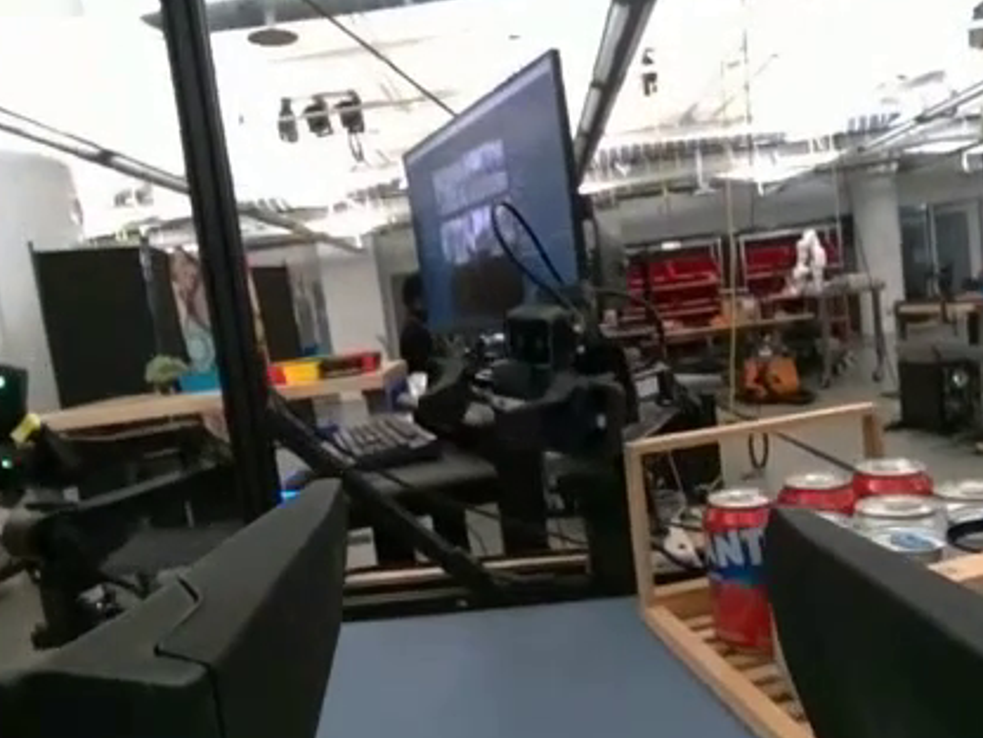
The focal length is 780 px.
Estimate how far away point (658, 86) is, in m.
5.068
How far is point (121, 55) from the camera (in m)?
4.663
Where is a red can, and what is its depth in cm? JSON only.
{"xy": [889, 476], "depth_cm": 58.6}
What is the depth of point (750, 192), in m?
5.269
